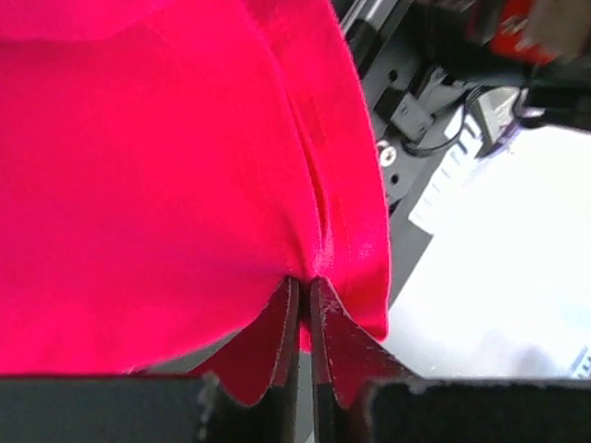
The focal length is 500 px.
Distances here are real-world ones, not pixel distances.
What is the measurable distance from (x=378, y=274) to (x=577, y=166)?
321mm

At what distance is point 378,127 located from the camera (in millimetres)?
259

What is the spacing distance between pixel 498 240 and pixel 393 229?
119 mm

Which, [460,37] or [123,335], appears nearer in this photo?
[123,335]

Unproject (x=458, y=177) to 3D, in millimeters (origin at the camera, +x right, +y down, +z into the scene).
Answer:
(104, -28, 317)

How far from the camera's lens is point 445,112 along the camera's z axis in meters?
0.285

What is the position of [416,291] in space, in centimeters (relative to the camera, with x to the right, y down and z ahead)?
(8.0, 4.7, 33.1)

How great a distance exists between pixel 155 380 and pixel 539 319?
0.476 m

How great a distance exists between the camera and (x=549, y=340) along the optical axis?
0.467 meters

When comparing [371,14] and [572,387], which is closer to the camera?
[572,387]

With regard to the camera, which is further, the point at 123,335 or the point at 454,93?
the point at 454,93

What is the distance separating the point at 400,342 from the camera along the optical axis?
34.0 cm

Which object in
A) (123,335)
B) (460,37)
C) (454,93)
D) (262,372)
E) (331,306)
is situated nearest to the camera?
(262,372)

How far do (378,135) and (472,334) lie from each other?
0.211 meters

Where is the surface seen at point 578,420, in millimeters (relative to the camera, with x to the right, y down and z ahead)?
(18, 13, 30)

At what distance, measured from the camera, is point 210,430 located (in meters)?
0.035

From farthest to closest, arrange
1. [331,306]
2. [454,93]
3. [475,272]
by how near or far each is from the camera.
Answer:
[475,272]
[454,93]
[331,306]

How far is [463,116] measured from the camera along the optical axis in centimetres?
29.8

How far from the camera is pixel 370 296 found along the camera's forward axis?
0.512ft

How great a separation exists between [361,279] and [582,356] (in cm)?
48.8

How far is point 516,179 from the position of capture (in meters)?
0.354

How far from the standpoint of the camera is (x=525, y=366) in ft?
1.503

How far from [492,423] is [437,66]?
0.842 feet
